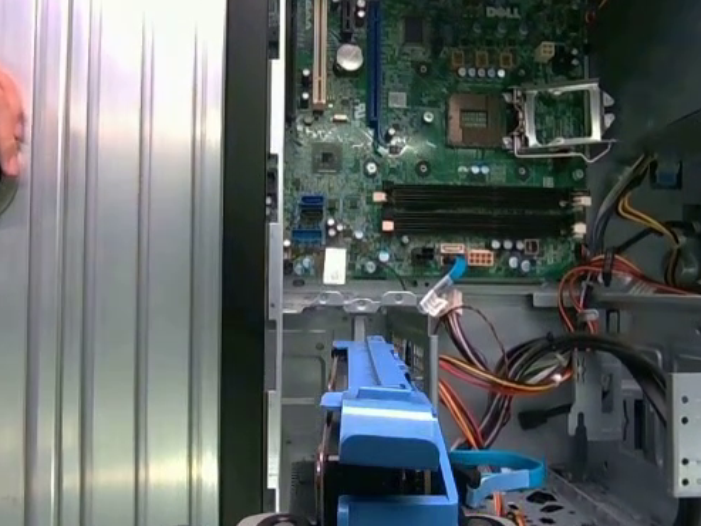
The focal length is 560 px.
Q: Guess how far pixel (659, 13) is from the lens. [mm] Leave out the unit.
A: 358
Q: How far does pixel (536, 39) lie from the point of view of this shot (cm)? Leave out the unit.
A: 43.4
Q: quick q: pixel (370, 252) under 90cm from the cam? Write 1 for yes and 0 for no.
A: 1
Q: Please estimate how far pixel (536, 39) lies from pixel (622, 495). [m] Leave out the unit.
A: 0.337
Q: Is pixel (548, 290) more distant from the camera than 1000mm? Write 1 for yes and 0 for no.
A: 0
